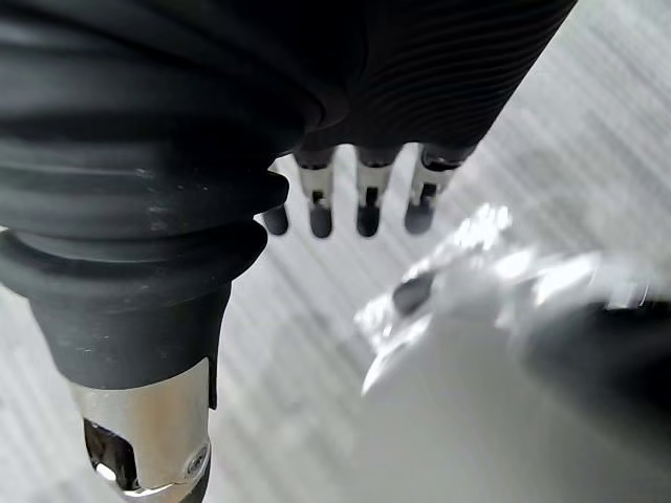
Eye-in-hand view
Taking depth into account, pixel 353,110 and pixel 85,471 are 94.0 cm apart.
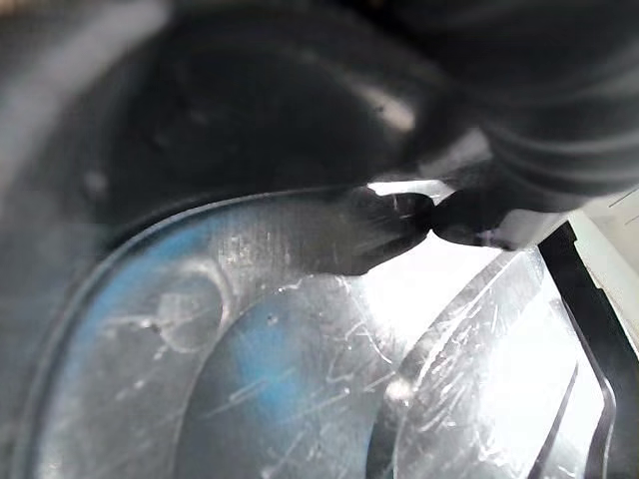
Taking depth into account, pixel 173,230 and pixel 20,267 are 2.3 cm apart.
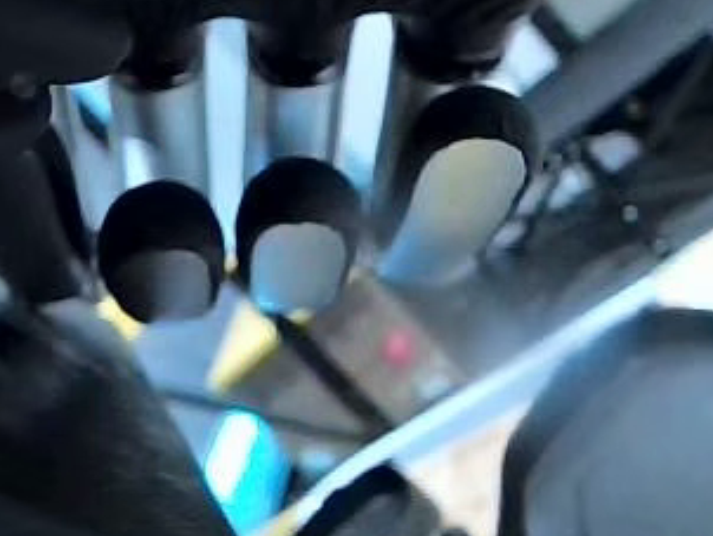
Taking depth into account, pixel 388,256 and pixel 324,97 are 3.0 cm apart.
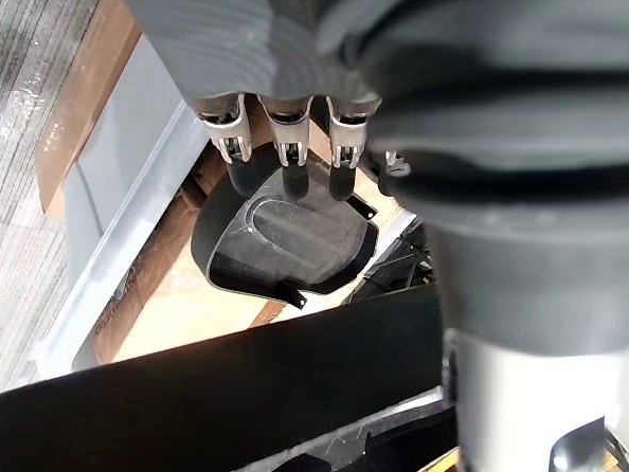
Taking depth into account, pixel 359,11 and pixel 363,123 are 7.1 cm apart.
